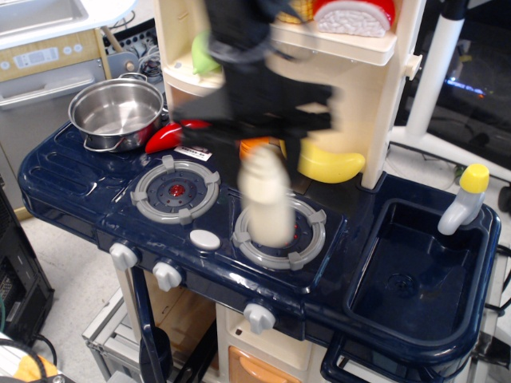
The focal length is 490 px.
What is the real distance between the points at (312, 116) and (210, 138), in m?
0.07
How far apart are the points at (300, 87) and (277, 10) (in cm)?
6.4
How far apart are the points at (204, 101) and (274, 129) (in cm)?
4.8
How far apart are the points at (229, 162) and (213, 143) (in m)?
0.02
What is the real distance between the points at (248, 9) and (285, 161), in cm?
11.2
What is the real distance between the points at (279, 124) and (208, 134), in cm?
4.5
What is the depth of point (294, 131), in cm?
30.1
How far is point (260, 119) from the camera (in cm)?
31.1
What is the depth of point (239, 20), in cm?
24.0
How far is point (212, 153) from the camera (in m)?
0.31
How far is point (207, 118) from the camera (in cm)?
30.6
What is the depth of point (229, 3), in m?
0.24
